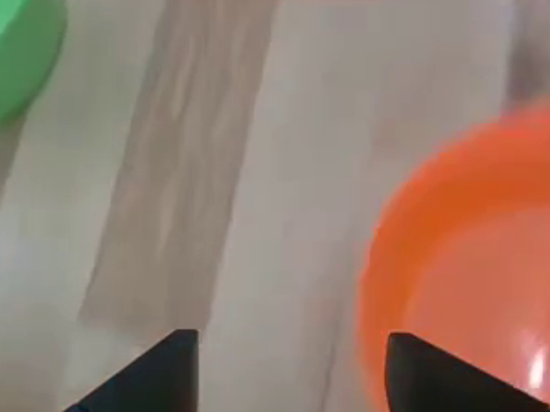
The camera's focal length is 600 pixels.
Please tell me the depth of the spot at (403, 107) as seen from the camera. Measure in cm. Roughly 21.9 cm.
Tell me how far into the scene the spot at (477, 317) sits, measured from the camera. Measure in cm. That's 18.8 cm.
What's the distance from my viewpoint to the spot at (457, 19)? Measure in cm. Around 22.9 cm.
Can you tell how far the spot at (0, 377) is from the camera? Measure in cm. 19.9 cm, roughly.
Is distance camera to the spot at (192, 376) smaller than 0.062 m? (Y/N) N
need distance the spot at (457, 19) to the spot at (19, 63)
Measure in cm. It's about 16.0 cm.
